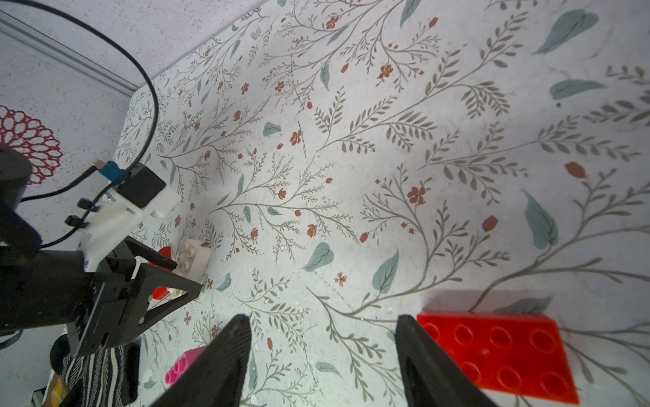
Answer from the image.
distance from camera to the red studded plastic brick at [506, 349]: 0.112 m.
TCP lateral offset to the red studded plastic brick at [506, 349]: Right 0.091 m.
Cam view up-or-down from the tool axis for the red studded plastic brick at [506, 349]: Down.
